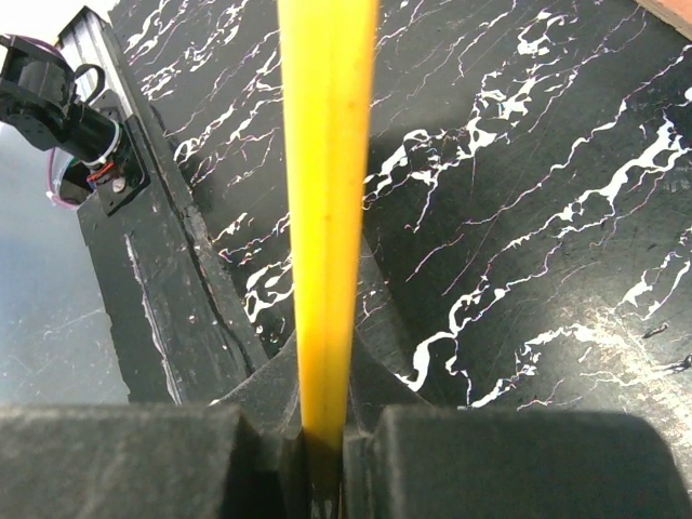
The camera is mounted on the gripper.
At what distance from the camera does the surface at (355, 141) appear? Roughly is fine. 2 in
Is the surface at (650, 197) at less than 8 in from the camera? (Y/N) N
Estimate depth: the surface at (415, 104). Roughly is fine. 16 in
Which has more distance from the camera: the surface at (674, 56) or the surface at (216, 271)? the surface at (216, 271)
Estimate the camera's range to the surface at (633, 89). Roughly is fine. 13 in
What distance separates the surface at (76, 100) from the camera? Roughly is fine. 21 in
